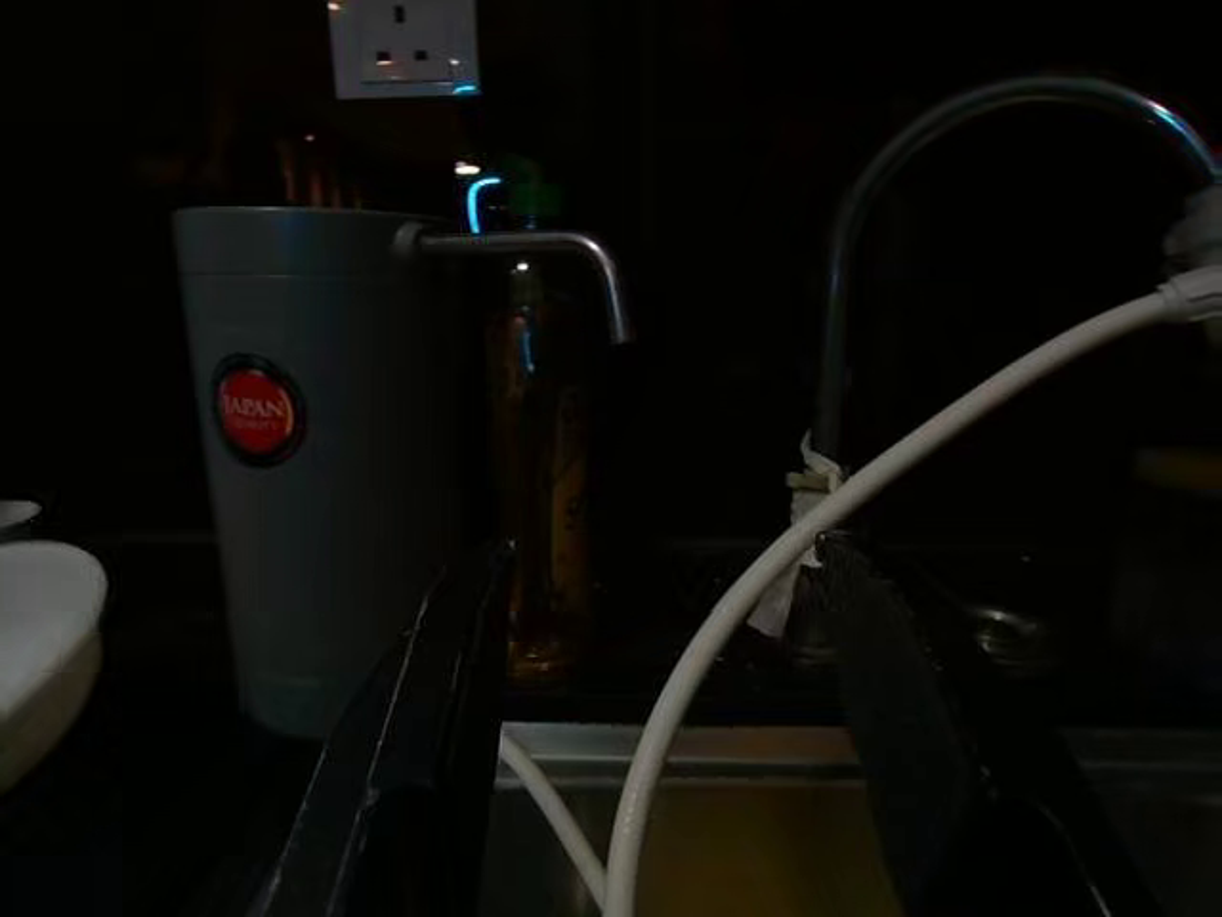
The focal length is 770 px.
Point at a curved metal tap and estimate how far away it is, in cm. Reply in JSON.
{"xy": [995, 96], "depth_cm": 33.8}
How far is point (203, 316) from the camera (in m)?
0.323
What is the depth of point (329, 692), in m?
0.352
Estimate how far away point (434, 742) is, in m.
0.067
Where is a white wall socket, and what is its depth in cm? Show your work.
Location: (401, 41)
Endpoints: (332, 51), (476, 45)
Size in pixels = sqrt((476 - 332)**2 + (51 - 45)**2) = 144 px
Actual size ~ 8.1 cm
Depth = focal length * actual size / size in pixels = 770 * 8.1 / 144 = 43.3 cm
